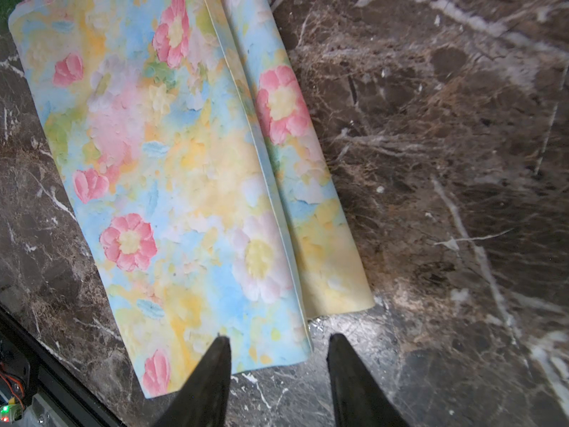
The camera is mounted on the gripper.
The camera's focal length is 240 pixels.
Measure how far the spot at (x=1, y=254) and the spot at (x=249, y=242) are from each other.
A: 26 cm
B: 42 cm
B
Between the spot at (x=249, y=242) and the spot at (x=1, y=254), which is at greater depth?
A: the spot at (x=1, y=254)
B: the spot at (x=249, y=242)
A
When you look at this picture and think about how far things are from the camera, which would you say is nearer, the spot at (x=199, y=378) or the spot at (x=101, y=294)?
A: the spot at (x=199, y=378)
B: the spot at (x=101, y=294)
A
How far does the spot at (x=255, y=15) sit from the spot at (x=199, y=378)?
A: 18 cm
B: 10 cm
A
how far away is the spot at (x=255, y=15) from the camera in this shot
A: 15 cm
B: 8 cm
A
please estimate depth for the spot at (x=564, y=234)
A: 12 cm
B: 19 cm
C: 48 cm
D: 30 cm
A
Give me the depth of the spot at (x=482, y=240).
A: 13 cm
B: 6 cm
A
